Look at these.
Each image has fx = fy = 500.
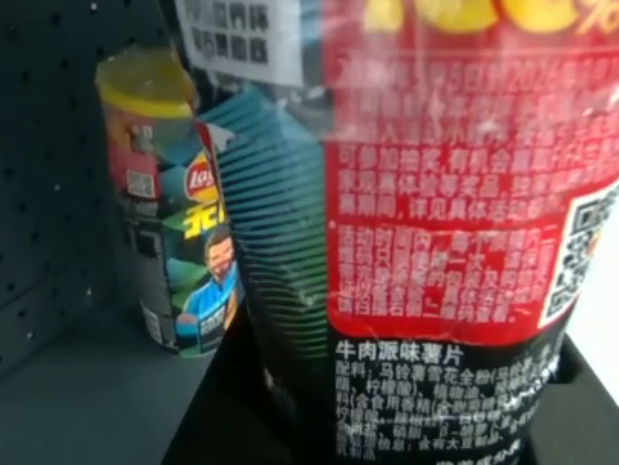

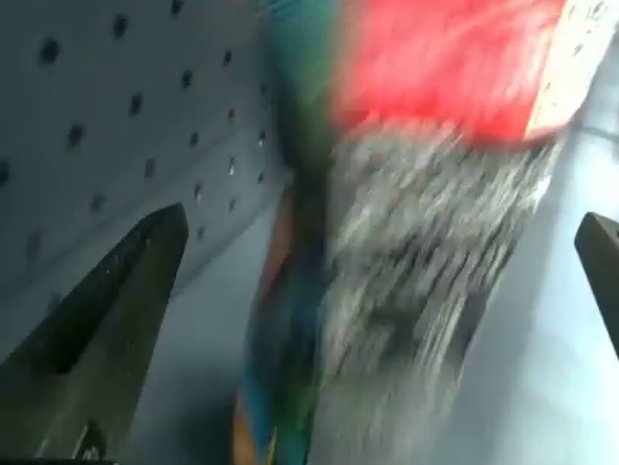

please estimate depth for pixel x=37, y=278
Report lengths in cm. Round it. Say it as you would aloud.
fifteen centimetres

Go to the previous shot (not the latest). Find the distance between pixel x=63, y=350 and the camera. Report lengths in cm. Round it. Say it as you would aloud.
thirty-six centimetres

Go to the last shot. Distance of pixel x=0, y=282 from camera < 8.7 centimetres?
no

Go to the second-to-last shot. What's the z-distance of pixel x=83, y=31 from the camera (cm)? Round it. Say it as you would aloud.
thirty centimetres

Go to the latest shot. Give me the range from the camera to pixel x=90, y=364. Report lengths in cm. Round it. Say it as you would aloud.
eight centimetres

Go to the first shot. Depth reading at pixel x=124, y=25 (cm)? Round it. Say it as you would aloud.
thirty-two centimetres

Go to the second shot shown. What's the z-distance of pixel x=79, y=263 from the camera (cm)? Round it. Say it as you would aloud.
seventeen centimetres

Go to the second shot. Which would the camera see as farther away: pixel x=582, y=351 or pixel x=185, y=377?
pixel x=582, y=351

